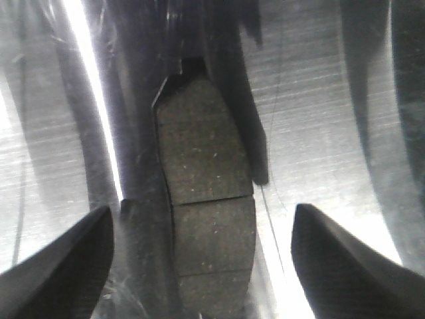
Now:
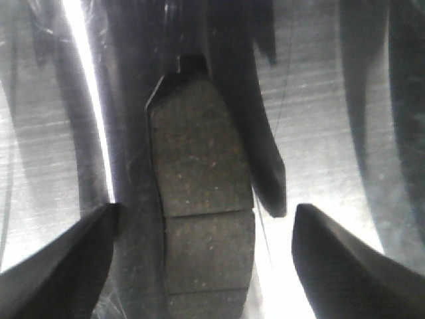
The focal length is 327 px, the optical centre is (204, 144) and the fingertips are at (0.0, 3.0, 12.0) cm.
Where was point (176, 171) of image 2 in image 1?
[182, 162]
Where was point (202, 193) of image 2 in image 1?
[206, 181]
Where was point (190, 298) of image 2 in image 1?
[198, 280]
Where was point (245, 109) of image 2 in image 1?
[242, 104]
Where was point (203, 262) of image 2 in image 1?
[209, 245]
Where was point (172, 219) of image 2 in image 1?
[179, 206]
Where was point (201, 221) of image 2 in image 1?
[206, 207]
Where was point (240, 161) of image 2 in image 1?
[239, 151]
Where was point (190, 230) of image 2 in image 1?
[196, 216]
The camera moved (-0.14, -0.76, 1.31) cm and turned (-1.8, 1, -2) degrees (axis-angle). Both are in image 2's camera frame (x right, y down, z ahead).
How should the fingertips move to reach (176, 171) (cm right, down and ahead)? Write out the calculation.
Same point in image 1: (182, 162)
Lens distortion: small
Without the rotation = (182, 162) rotated by (1.8, -1, 2) degrees = (176, 151)
Disparity in y = 151 - 171 = -20 px
Pixels from centre = 151 - 144 = 7 px
Depth = (focal length * move down - pixels from centre * move ahead) / disparity = (327 * (-0.76) - 7 * 1.31) / (-20) = (-248.52 - 9.17) / (-20) = -257.69 / (-20) = 12.9 cm
Right of the camera = (x - centre x) * depth / focal length = (176 - 204) * 12.9 / 327 = -1.1 cm
Down from the camera = (y - centre y) * depth / focal length = (171 - 144) * 12.9 / 327 = 1.1 cm
Offset = (right, down, depth) - fingertips = (-1.1, 1.1, 12.9) - (0.0, 3.0, 12.0) = (-1.1, -1.9, 0.9) cm
Would the fingertips close on that exact spot? no
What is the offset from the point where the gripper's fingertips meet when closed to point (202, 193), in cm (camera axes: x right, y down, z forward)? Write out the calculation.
Same point in image 1: (206, 181)
Lens distortion: small
Without the rotation = (206, 181) rotated by (1.8, -1, 2) degrees = (199, 171)
Disparity in y = 171 - 193 = -22 px
Pixels from centre = 171 - 144 = 27 px
Depth = (focal length * move down - pixels from centre * move ahead) / disparity = (327 * (-0.76) - 27 * 1.31) / (-22) = (-248.52 - 35.37) / (-22) = -283.89 / (-22) = 12.9 cm
Right of the camera = (x - centre x) * depth / focal length = (202 - 204) * 12.9 / 327 = -0.1 cm
Down from the camera = (y - centre y) * depth / focal length = (193 - 144) * 12.9 / 327 = 1.9 cm
Offset = (right, down, depth) - fingertips = (-0.1, 1.9, 12.9) - (0.0, 3.0, 12.0) = (-0.1, -1.1, 0.9) cm
Would the fingertips close on that exact spot? maybe
